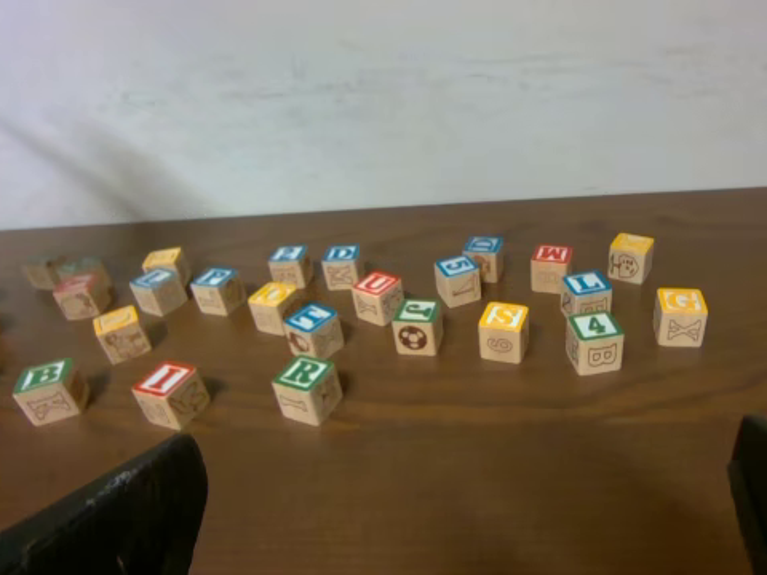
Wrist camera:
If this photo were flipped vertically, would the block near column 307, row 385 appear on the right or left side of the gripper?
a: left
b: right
a
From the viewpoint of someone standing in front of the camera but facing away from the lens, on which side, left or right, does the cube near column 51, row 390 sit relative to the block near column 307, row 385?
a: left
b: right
a
